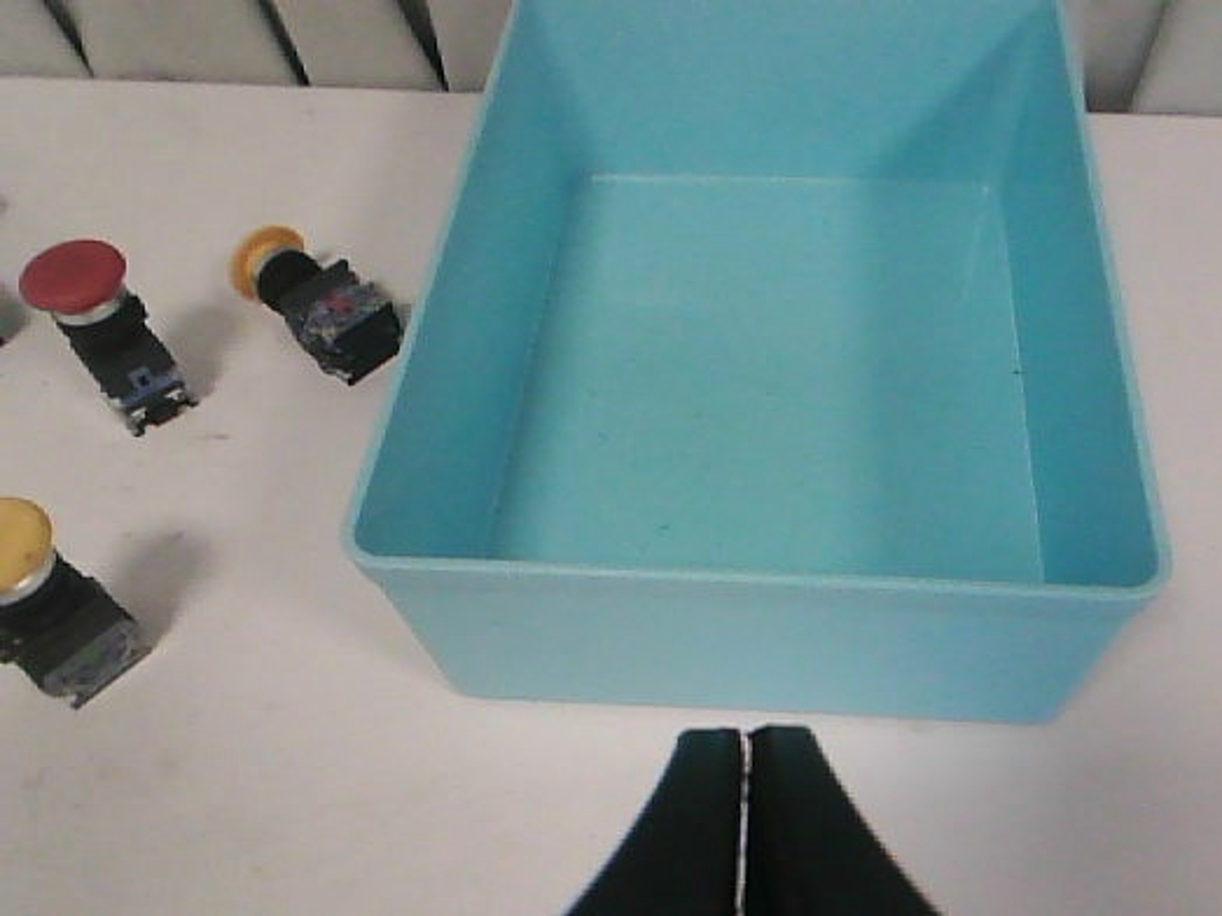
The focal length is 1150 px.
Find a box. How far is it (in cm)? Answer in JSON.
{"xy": [760, 426], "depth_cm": 48.4}
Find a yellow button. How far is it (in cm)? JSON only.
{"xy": [267, 239], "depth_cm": 50.2}
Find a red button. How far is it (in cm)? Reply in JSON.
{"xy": [71, 279], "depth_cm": 43.3}
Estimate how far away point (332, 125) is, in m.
0.596
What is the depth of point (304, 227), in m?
0.553
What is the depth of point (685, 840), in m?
0.089
